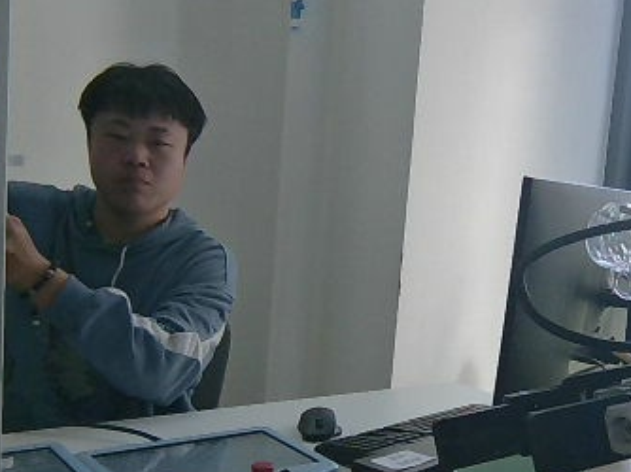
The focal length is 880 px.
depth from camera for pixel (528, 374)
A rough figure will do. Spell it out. one hundred eight centimetres
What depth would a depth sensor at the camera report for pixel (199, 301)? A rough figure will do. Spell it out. one hundred forty-eight centimetres
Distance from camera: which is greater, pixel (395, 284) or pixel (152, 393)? pixel (395, 284)
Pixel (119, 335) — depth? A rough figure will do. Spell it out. one hundred thirty-three centimetres
